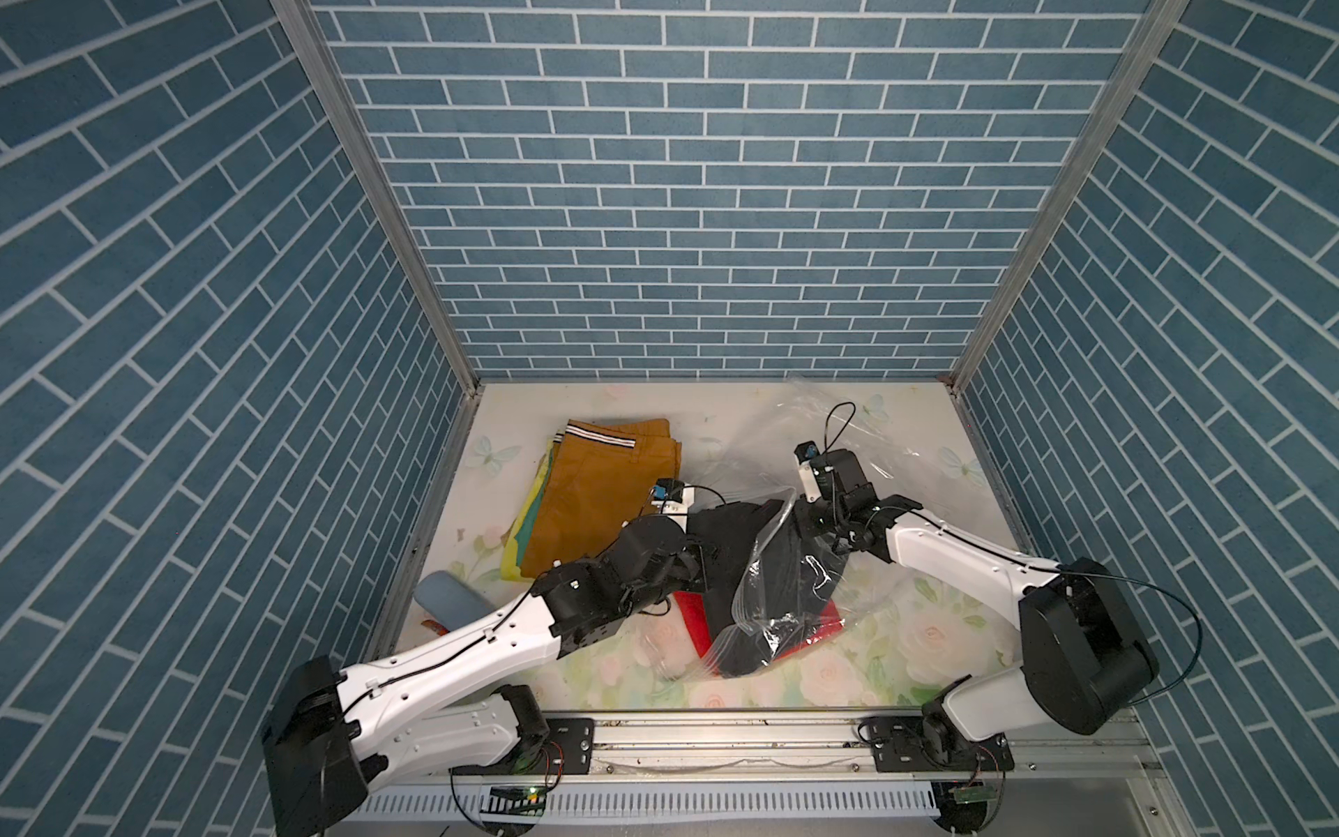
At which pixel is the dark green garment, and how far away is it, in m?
(522, 543), 0.877 m
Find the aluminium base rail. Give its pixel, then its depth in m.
(669, 761), 0.744 m
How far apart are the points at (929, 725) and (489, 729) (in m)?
0.549
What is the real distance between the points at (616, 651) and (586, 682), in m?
0.064
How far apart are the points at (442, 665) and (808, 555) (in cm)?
58.2
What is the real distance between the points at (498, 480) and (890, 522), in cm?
77.8
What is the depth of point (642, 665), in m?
0.828
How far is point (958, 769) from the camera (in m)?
0.731
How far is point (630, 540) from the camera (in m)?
0.543
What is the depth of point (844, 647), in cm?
84.6
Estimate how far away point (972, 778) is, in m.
0.731
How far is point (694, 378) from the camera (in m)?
1.279
